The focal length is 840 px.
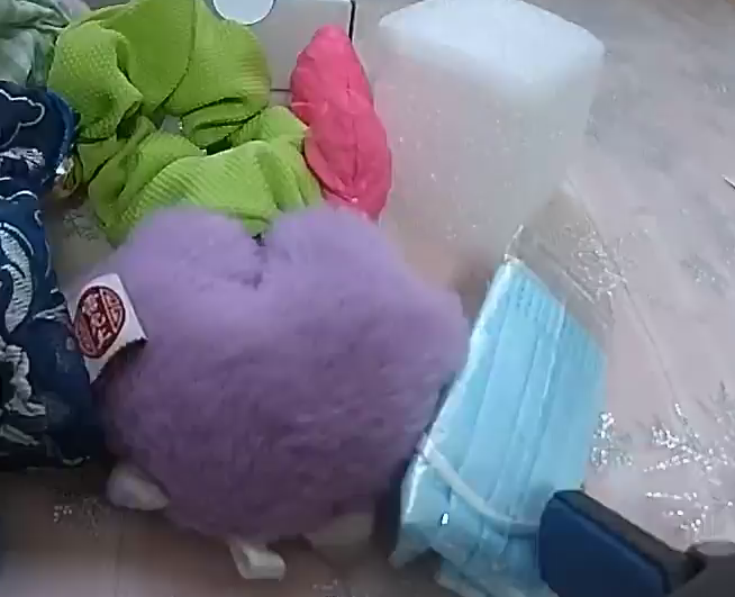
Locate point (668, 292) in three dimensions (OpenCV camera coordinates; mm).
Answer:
(89, -2, 235)

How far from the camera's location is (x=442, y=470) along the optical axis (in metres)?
0.15

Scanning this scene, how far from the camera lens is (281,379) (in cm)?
14.3

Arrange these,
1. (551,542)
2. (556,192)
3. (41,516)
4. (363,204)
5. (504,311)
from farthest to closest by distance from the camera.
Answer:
(556,192) → (363,204) → (504,311) → (41,516) → (551,542)

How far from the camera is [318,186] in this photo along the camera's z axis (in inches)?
7.83

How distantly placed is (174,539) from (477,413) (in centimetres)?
6.2

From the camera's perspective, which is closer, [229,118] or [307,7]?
[229,118]

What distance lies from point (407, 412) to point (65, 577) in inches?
2.72

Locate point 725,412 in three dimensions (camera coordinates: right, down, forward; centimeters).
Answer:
(9.3, 2.9, 20.1)

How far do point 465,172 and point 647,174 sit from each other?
10.6 cm

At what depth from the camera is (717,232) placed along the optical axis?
0.27 metres

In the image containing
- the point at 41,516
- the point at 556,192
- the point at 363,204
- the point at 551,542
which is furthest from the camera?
the point at 556,192

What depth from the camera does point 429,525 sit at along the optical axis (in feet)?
0.47

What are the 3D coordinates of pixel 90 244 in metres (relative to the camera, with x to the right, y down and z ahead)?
(-0.071, -0.014, 0.207)

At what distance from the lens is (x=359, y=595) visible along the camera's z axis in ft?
0.48

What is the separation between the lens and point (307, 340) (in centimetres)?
14.8

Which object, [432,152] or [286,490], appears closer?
[286,490]

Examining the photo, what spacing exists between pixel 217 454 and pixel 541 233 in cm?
13.7

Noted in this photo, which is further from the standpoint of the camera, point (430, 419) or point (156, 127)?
point (156, 127)

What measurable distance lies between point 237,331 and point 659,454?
104mm

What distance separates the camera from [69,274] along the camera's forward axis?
0.20 metres

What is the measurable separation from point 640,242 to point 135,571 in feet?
0.59

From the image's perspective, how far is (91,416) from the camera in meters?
0.14
